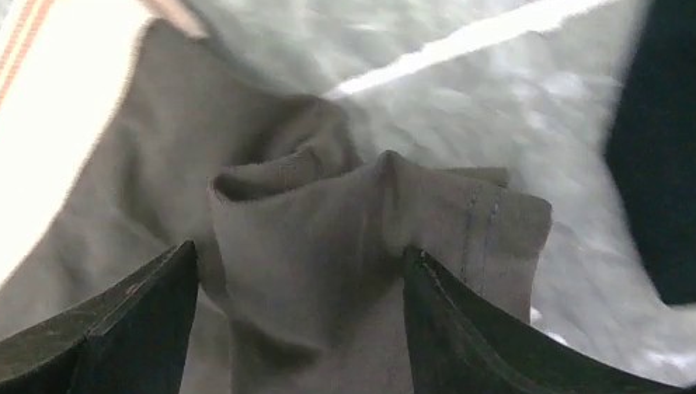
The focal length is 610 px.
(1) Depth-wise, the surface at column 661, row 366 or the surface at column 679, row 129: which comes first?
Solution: the surface at column 679, row 129
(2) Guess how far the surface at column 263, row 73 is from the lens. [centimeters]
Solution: 14.3 centimetres
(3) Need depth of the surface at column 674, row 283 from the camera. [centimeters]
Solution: 14.4 centimetres
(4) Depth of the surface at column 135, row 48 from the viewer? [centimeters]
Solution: 14.1 centimetres
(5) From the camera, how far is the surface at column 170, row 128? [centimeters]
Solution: 14.4 centimetres
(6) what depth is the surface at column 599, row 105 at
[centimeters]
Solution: 13.9 centimetres
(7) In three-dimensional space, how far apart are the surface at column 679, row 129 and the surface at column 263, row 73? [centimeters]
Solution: 9.1 centimetres
